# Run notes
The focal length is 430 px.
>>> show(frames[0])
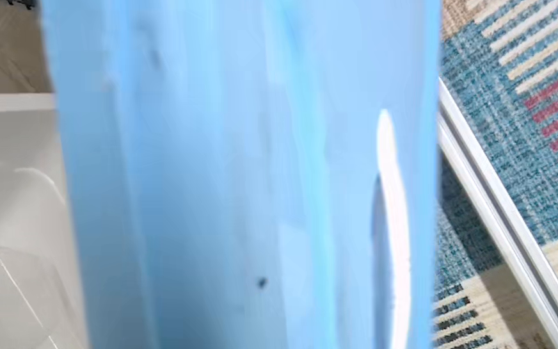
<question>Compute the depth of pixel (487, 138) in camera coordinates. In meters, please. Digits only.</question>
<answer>0.467</answer>
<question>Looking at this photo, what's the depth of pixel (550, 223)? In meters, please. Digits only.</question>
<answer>0.447</answer>
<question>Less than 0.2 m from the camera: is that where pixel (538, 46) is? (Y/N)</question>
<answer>N</answer>
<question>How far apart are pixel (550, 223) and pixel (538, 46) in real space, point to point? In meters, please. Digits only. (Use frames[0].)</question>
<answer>0.155</answer>
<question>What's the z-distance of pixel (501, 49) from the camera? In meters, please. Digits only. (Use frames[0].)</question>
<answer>0.457</answer>
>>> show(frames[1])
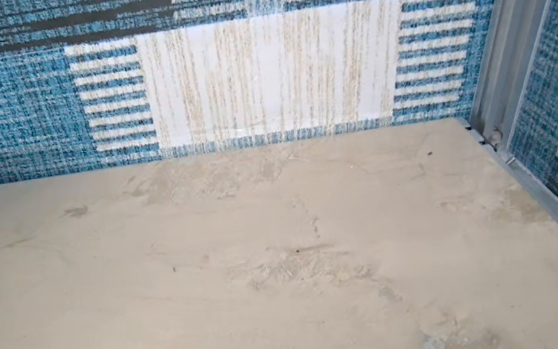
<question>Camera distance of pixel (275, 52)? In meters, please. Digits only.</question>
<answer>0.451</answer>
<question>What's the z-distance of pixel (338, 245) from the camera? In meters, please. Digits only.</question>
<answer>0.315</answer>
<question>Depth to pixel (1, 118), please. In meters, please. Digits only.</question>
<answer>0.441</answer>
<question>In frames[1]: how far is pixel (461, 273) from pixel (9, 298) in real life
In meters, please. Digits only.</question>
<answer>0.309</answer>
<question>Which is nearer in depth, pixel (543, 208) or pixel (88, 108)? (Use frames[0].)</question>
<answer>pixel (88, 108)</answer>
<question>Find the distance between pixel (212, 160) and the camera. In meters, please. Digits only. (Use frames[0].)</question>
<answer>0.057</answer>
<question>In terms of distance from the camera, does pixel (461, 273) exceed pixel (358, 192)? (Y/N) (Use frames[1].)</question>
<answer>N</answer>
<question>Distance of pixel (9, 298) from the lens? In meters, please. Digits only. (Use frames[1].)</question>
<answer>0.282</answer>
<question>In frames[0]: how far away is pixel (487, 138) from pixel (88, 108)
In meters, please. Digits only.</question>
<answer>0.474</answer>
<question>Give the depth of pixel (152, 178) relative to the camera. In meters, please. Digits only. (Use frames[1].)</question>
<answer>0.410</answer>
